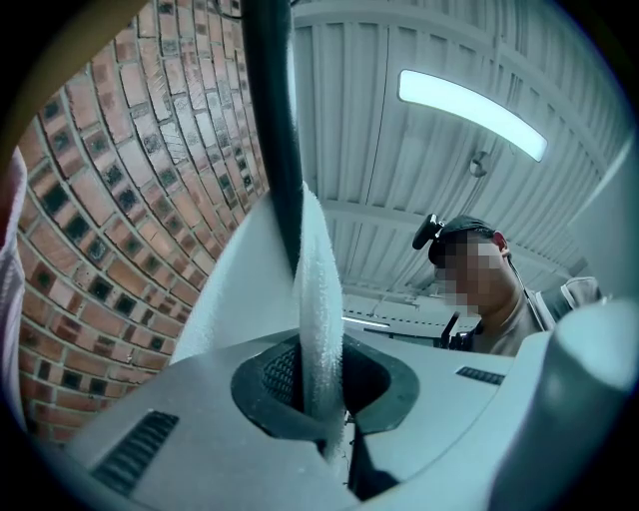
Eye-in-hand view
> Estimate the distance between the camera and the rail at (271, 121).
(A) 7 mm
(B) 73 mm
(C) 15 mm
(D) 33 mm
B
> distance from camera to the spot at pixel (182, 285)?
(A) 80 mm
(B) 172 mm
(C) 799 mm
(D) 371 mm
D
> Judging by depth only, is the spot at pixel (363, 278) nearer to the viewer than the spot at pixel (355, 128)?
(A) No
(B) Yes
A
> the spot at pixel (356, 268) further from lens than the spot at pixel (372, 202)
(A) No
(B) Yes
B
